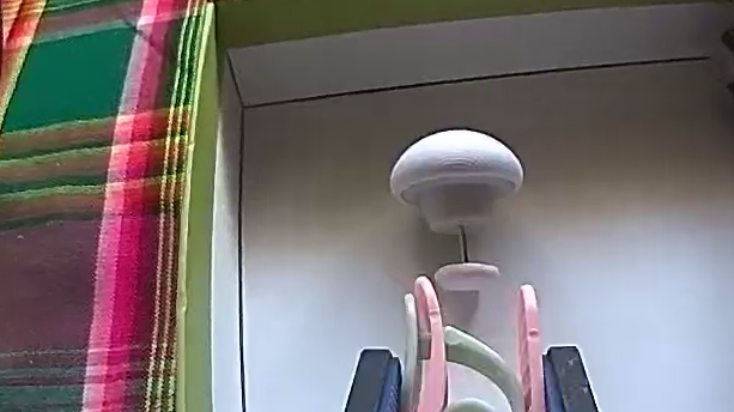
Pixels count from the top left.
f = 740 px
Verify: width of the white mushroom-shaped knob seen at <455, 176> > 1 centimetre?
Yes.
I'd like the distance from the camera to the white mushroom-shaped knob seen at <455, 176>.
13.9 centimetres.
